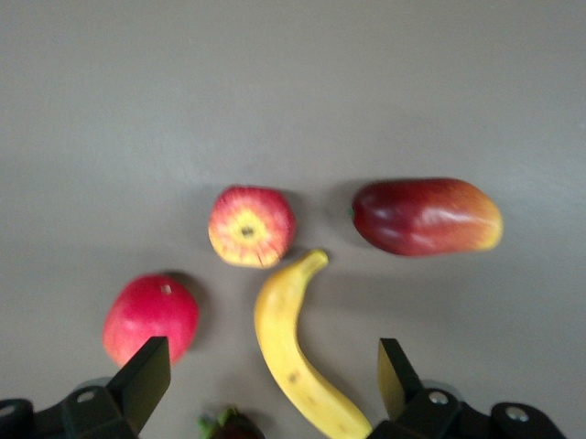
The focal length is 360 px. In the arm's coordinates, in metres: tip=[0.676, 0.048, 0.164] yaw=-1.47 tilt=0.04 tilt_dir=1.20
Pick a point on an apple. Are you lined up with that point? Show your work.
Apple: pixel (251, 226)
Spot straight below the gripper: (290, 284)
Offset right in the image ≈ -0.027 m
Offset up in the image ≈ 0.053 m
Image right, in the arm's axes = (cos(yaw), sin(yaw)) = (cos(-1.47), sin(-1.47)) = (0.101, -0.995)
Image up, in the arm's axes = (-sin(yaw), cos(yaw)) = (0.995, 0.101)
Move = offset right × image right + offset up × image up = -0.027 × (0.101, -0.995) + 0.053 × (0.995, 0.101) = (0.050, 0.032) m
Target = tip + move = (0.676, 0.048) + (0.050, 0.032) = (0.726, 0.080) m
Distance to move = √(0.050² + 0.032²) = 0.059 m
Lined up (within 0.02 m)? 0.059 ≥ 0.02, so no
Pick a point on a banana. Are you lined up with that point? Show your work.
Banana: pixel (332, 413)
Spot straight below the gripper: (290, 284)
Offset right in the image ≈ 0.035 m
Offset up in the image ≈ -0.116 m
Image right, in the arm's axes = (cos(yaw), sin(yaw)) = (cos(-1.47), sin(-1.47)) = (0.101, -0.995)
Image up, in the arm's axes = (-sin(yaw), cos(yaw)) = (0.995, 0.101)
Move = offset right × image right + offset up × image up = 0.035 × (0.101, -0.995) + (-0.116) × (0.995, 0.101) = (-0.112, -0.047) m
Target = tip + move = (0.676, 0.048) + (-0.112, -0.047) = (0.564, 0.001) m
Distance to move = √((-0.112)² + (-0.047)²) = 0.121 m
Lined up (within 0.02 m)? 0.121 ≥ 0.02, so no
